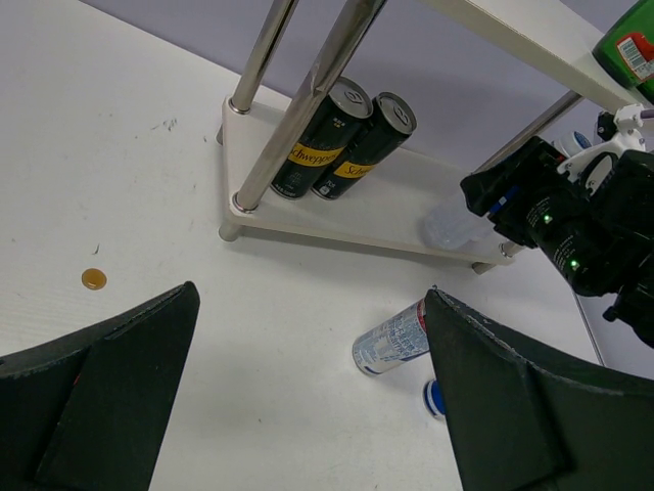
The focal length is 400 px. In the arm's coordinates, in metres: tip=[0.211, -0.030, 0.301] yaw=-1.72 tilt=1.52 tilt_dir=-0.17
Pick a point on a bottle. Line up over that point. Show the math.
Bottle: pixel (625, 50)
Where the gripper would land: (160, 434)
Gap right in the picture: about 0.290 m
Gap up in the picture: about 0.316 m
Picture right, in the arm's axes = (cos(yaw), sin(yaw)) = (cos(-1.72), sin(-1.72)) = (-0.149, -0.989)
Picture up, in the arm's axes = (-sin(yaw), cos(yaw)) = (0.989, -0.149)
Move = gap right * picture right + gap up * picture up = 0.290 * (-0.149, -0.989) + 0.316 * (0.989, -0.149) = (0.269, -0.334) m
New position = tip + move = (0.211, -0.030) + (0.269, -0.334) = (0.480, -0.364) m
Distance to move = sqrt(0.269^2 + (-0.334)^2) = 0.429 m
Lined up already (within 0.02 m)? 0.429 >= 0.02, so no
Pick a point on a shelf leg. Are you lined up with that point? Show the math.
Shelf leg: pixel (258, 67)
Where the gripper would land: (160, 434)
Gap right in the picture: about -0.010 m (measured in the arm's xy plane; from this camera angle, the point appears right of the landing spot)
Gap up in the picture: about 0.381 m
Picture right, in the arm's axes = (cos(yaw), sin(yaw)) = (cos(-1.72), sin(-1.72)) = (-0.149, -0.989)
Picture up, in the arm's axes = (-sin(yaw), cos(yaw)) = (0.989, -0.149)
Move = gap right * picture right + gap up * picture up = -0.010 * (-0.149, -0.989) + 0.381 * (0.989, -0.149) = (0.378, -0.047) m
New position = tip + move = (0.211, -0.030) + (0.378, -0.047) = (0.589, -0.077) m
Distance to move = sqrt(0.378^2 + (-0.047)^2) = 0.381 m
Lined up (within 0.02 m)? 0.381 >= 0.02, so no
